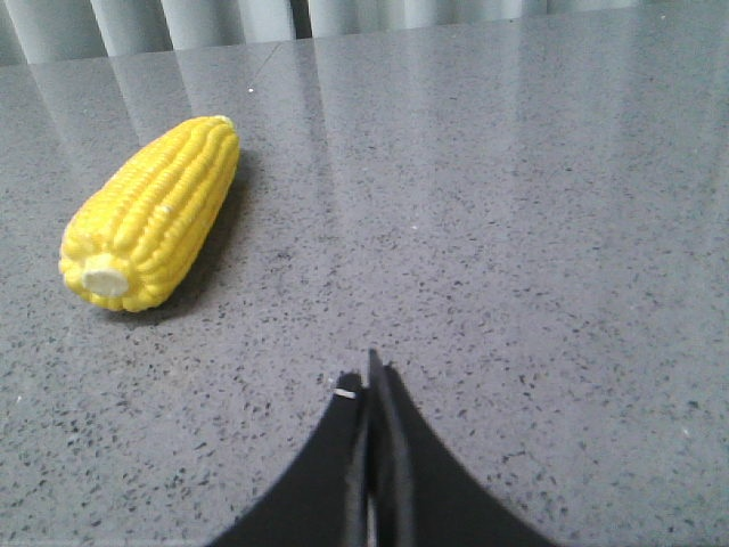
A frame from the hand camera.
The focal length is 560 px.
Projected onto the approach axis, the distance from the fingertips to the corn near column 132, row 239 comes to 11.1 centimetres.
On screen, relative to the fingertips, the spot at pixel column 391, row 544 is lower.
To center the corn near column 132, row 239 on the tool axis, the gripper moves 9.3 centimetres left and 0.1 centimetres up.
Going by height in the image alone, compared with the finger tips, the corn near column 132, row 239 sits higher.
